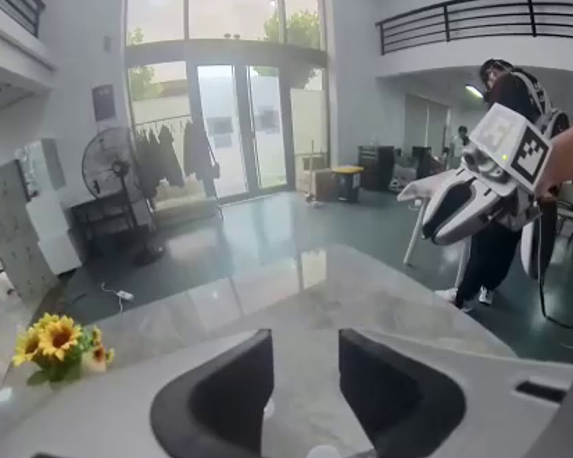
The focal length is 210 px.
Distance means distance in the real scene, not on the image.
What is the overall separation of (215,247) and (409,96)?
603.7cm

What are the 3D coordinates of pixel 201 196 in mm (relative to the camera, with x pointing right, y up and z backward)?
(-1479, 567, -3528)

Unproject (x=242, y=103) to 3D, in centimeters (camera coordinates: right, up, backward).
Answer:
(-78.5, 214.9, -326.4)

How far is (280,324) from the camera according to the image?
44.4 centimetres

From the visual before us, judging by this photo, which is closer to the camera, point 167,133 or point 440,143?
point 167,133

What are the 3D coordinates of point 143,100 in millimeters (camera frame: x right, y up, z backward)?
(-2153, 1896, -2530)

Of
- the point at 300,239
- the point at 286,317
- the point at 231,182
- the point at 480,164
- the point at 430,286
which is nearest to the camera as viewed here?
the point at 480,164

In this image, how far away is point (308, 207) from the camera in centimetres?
336.4

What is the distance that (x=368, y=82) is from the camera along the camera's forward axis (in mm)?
3886

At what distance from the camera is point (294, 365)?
35.0 cm

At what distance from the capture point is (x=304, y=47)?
10.774ft

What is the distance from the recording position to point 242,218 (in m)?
3.14

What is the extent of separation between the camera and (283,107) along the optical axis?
11.906 ft

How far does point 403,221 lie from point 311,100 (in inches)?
117.50

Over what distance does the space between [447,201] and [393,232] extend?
2.37 meters

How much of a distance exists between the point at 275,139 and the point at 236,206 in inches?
57.20

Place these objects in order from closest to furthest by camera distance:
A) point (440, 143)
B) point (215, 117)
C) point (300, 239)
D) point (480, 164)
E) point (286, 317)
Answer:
point (480, 164) → point (286, 317) → point (300, 239) → point (215, 117) → point (440, 143)

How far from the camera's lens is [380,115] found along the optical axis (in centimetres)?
435.6

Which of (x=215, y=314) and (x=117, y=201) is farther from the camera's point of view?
(x=117, y=201)

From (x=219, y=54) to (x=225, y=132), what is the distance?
1.31 m

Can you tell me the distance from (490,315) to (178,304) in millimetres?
1868

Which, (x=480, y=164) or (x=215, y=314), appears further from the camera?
(x=215, y=314)

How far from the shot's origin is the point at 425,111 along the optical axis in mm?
5030
